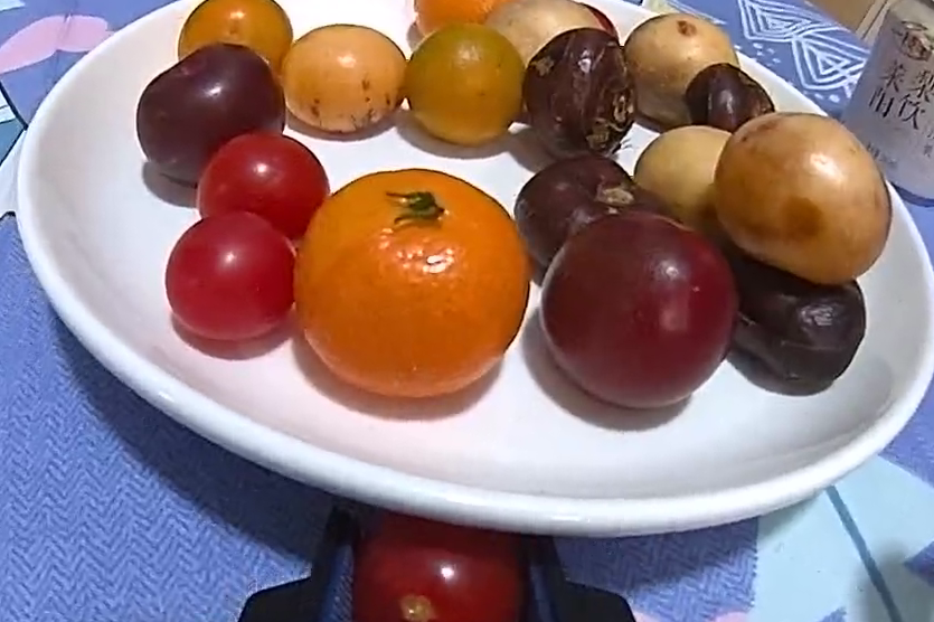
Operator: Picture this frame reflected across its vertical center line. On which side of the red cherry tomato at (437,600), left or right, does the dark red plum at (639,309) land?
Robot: left
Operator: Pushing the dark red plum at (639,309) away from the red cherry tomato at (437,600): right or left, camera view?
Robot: right
